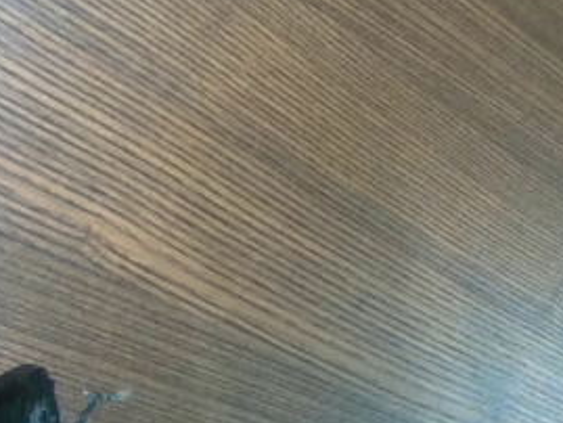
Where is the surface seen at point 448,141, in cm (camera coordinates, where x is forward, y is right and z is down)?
(23.5, 6.0, -2.5)

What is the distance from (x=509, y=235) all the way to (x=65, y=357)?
0.15 m

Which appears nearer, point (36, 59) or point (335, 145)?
point (36, 59)

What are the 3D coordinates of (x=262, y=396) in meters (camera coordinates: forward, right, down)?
(0.229, -0.005, 0.060)

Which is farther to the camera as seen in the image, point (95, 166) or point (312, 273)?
point (312, 273)

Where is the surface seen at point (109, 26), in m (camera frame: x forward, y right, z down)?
(0.198, -0.047, -0.052)

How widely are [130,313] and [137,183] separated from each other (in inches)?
1.52

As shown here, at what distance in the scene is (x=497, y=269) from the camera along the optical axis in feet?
0.82

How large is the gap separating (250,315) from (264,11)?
96 mm

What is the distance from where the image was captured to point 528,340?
0.846 feet

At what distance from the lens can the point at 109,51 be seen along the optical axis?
7.85 inches

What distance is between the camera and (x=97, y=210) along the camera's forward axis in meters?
0.20

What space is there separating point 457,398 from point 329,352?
2.25 inches

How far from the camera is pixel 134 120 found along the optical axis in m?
0.20

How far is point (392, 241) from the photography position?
23.4 centimetres

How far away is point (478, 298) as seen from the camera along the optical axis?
248 millimetres

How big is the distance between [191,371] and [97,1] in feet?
0.37

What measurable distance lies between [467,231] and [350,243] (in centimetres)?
4.6

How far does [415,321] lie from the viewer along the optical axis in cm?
24.2

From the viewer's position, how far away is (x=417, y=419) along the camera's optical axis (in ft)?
0.81
